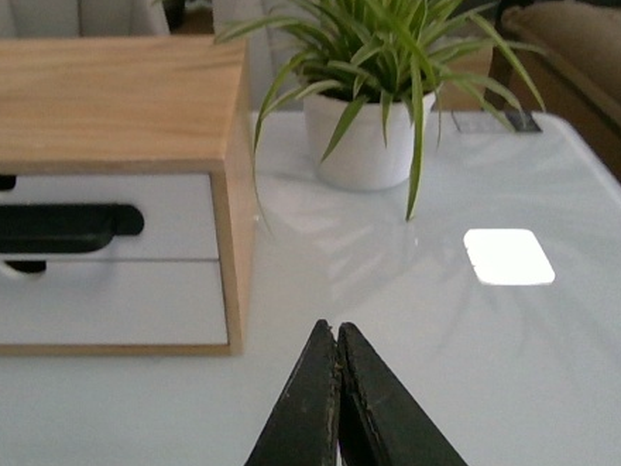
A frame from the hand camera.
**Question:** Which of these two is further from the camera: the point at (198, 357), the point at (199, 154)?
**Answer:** The point at (198, 357)

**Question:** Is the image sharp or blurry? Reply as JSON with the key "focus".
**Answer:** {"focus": "slightly blurry"}

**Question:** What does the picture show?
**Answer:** A dark gripper points over a glossy white surface holding a wooden box with a white front, a leafy green plant in a white pot and a small white square.

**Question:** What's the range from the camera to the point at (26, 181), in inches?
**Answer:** ~15.8 inches

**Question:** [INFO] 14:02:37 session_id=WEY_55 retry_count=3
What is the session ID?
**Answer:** WEY_55

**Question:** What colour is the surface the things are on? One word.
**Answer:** White

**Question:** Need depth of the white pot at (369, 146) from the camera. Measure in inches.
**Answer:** ~27.0 inches

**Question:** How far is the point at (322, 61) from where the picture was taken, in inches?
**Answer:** ~25.5 inches

